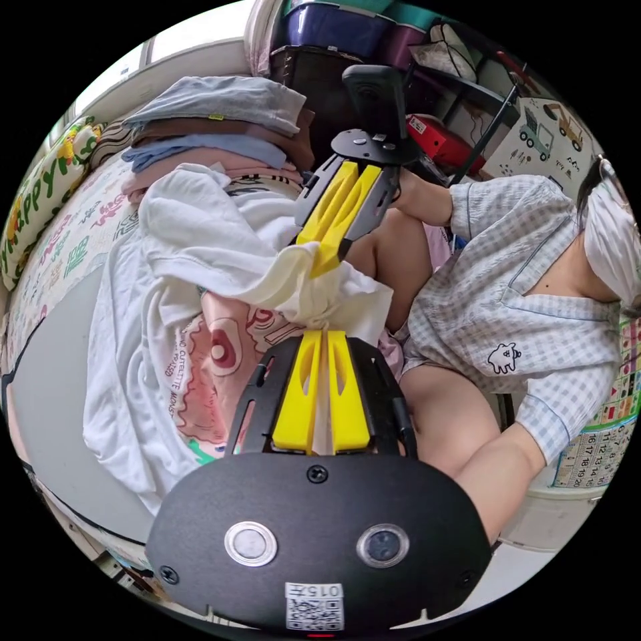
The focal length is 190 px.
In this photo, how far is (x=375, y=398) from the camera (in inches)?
3.00

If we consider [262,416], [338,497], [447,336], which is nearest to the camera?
[338,497]

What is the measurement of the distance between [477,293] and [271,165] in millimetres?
481

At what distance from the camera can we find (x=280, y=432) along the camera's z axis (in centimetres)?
6.4

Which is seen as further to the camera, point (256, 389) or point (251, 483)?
point (256, 389)

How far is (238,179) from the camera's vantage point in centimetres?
28.8

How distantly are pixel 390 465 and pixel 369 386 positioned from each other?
3.8 centimetres

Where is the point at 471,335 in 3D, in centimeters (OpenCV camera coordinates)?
(25.2, 1.3, 26.1)

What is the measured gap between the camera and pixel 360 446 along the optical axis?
60mm

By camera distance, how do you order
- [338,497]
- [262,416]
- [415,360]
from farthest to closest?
[415,360] → [262,416] → [338,497]

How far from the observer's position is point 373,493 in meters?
0.040

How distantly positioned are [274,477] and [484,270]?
1.129 ft

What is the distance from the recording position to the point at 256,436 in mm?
61

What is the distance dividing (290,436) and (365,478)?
0.102ft

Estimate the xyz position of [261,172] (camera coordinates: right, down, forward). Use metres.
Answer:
(-0.133, -0.338, 0.315)

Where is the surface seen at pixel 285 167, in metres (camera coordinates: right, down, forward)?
(-0.087, -0.377, 0.343)

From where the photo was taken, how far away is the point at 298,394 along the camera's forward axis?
0.079 meters

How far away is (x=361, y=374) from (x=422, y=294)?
0.329m

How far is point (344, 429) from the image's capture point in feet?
0.215

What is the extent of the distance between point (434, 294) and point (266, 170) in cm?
44.3

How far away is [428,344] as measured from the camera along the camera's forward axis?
0.342 m
